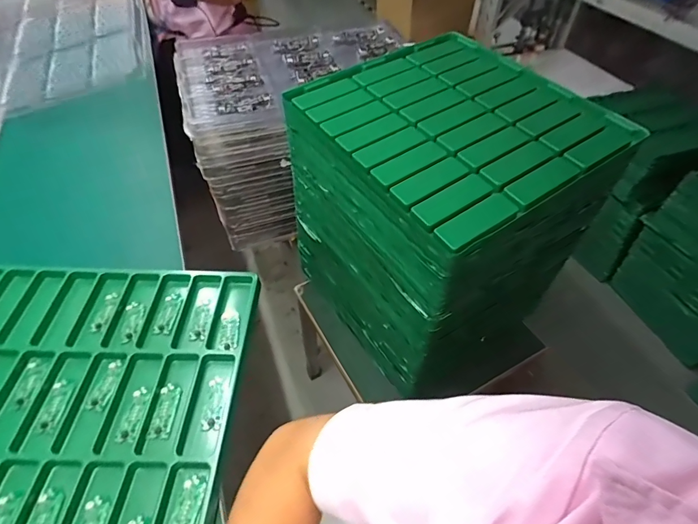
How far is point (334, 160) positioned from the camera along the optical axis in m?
0.586

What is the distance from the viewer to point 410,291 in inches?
22.19

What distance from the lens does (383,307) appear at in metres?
0.655

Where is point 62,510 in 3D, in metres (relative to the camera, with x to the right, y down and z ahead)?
(-0.268, 0.233, 0.376)

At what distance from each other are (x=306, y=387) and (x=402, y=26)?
2272mm

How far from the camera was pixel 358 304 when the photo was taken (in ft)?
2.439

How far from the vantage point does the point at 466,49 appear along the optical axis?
0.735 meters

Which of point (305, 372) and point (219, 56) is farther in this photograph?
point (305, 372)

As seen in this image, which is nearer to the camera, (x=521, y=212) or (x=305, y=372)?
(x=521, y=212)

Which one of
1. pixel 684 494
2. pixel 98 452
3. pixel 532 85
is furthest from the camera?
pixel 532 85

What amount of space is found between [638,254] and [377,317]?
104.2 centimetres

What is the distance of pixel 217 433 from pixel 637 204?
52.93 inches

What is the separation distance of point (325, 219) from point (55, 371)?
441 mm

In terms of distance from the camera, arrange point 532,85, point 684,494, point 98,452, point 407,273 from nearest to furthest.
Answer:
point 684,494, point 98,452, point 407,273, point 532,85

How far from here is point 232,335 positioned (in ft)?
1.628

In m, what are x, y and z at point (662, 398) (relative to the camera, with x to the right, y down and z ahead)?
(0.923, 0.402, 1.183)

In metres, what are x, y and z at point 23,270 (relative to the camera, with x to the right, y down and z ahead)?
(-0.444, 0.011, 0.548)

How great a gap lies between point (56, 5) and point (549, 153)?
3.869 ft

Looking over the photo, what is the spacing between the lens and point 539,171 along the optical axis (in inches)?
23.57

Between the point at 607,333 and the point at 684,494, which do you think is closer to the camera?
the point at 684,494

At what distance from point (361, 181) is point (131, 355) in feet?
1.165

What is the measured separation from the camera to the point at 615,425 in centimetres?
19.2

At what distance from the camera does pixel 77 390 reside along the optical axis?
1.483 ft
